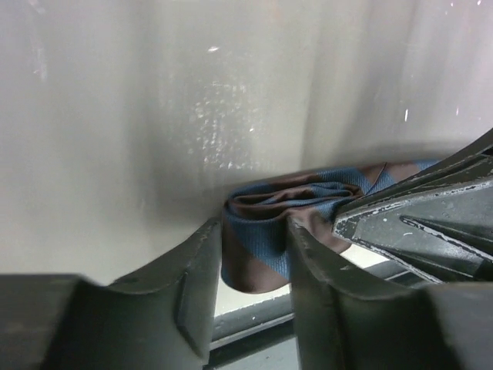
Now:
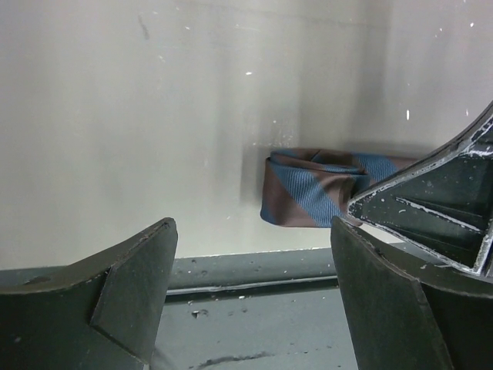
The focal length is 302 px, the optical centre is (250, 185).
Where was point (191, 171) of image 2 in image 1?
[115, 219]
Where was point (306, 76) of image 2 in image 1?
[297, 59]
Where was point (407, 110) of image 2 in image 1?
[406, 110]
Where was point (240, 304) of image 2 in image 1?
out of view
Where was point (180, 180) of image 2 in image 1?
[96, 237]
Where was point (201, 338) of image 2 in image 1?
out of view
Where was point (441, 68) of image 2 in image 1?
[444, 57]
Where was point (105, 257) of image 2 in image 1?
on the gripper
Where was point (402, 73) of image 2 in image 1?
[407, 60]
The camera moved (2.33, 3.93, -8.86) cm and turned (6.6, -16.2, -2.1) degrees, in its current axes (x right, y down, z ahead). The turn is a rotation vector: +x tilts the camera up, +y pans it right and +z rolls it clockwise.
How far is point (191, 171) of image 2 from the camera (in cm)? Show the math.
In image 1: (115, 219)
Lens distortion: small
Corrected for the turn = (115, 219) rotated by (-6.6, 16.2, 2.1) degrees = (205, 248)
Shift in y = 248 - 171 = 77 px
Pixels from centre = 248 - 185 = 63 px
Depth = (focal length * move down - pixels from centre * move ahead) / shift = (302 * 3.93 - 63 * (-8.86)) / 77 = (1186.86 - (-558.18)) / 77 = 1745.04 / 77 = 22.7 cm
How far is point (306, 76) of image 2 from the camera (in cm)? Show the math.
In image 1: (297, 59)
Lens distortion: small
Corrected for the turn = (297, 59) rotated by (-6.6, 16.2, 2.1) degrees = (391, 93)
Shift in x = 391 - 306 = 85 px
Pixels from centre = 391 - 250 = 141 px
Depth = (focal length * move right - pixels from centre * move ahead) / shift = (302 * 2.33 - 141 * (-8.86)) / 85 = (703.66 - (-1249.26)) / 85 = 1952.92 / 85 = 23.0 cm
